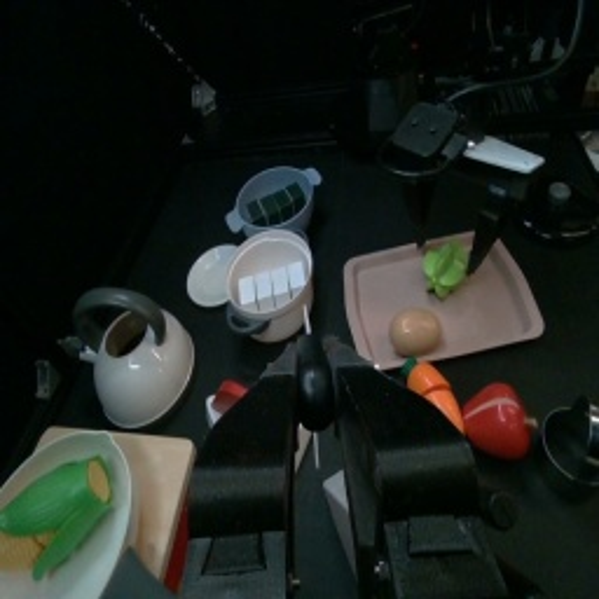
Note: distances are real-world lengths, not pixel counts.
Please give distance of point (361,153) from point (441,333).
around 345 mm
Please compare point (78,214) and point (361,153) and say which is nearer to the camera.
point (78,214)
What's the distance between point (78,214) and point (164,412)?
around 279 mm
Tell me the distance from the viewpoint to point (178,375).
around 454 mm
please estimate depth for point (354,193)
around 627 mm
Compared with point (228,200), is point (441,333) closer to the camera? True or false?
true
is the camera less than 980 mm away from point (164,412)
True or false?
true
